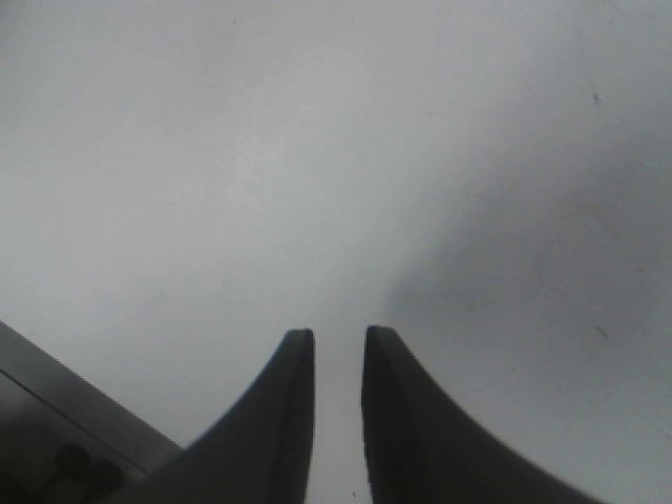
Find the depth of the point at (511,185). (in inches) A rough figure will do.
7
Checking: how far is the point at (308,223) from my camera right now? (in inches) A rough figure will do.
8
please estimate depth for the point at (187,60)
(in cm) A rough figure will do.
20
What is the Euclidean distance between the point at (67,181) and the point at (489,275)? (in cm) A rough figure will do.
17
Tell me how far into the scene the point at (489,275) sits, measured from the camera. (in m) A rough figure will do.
0.19
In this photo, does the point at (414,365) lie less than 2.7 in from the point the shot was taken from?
nope
